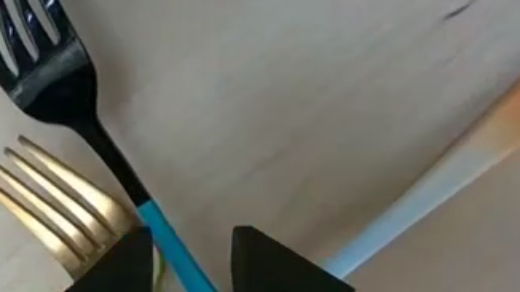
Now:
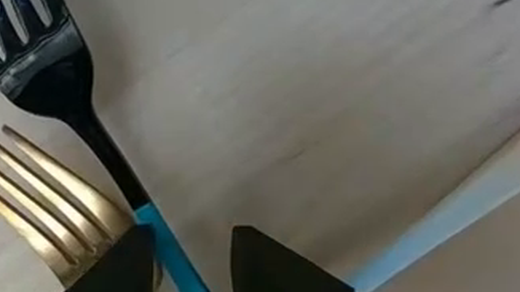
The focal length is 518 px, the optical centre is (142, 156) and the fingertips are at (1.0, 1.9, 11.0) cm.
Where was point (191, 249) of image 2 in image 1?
[191, 243]
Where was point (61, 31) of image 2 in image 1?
[67, 48]
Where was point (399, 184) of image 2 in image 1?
[370, 177]
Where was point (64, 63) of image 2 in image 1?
[71, 77]
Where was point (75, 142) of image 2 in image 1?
[83, 148]
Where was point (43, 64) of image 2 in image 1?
[52, 79]
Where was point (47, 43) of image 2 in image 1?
[54, 60]
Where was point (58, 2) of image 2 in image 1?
[64, 23]
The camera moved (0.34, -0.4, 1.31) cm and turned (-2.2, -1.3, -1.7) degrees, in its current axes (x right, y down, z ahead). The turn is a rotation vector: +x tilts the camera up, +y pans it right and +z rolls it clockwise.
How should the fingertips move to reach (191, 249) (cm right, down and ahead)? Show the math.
Same point in image 1: (191, 243)
Lens distortion: small
Without the rotation = (191, 243) rotated by (2.2, 1.3, 1.7) degrees = (200, 224)
Disparity in y = 224 − 249 = -25 px
Pixels from centre = 224 − 156 = 68 px
Depth = (focal length × move down − pixels from centre × move ahead) / disparity = (518 × (-0.4) − 68 × 1.31) / (-25) = (-207.2 − 89.08) / (-25) = -296.28 / (-25) = 11.9 cm
Right of the camera = (x − centre x) × depth / focal length = (191 − 142) × 11.9 / 518 = 1.1 cm
Down from the camera = (y − centre y) × depth / focal length = (249 − 156) × 11.9 / 518 = 2.1 cm
Offset = (right, down, depth) − fingertips = (1.1, 2.1, 11.9) − (1.0, 1.9, 11.0) = (0.1, 0.2, 0.9) cm
Would closing now pinch that exact spot? maybe
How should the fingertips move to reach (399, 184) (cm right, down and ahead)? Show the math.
Same point in image 1: (370, 177)
Lens distortion: small
Without the rotation = (370, 177) rotated by (2.2, 1.3, 1.7) degrees = (383, 164)
Disparity in y = 164 − 184 = -20 px
Pixels from centre = 164 − 156 = 8 px
Depth = (focal length × move down − pixels from centre × move ahead) / disparity = (518 × (-0.4) − 8 × 1.31) / (-20) = (-207.2 − 10.48) / (-20) = -217.68 / (-20) = 10.9 cm
Right of the camera = (x − centre x) × depth / focal length = (399 − 142) × 10.9 / 518 = 5.4 cm
Down from the camera = (y − centre y) × depth / focal length = (184 − 156) × 10.9 / 518 = 0.6 cm
Offset = (right, down, depth) − fingertips = (5.4, 0.6, 10.9) − (1.0, 1.9, 11.0) = (4.4, -1.3, -0.1) cm
Would closing now pinch that exact spot? maybe
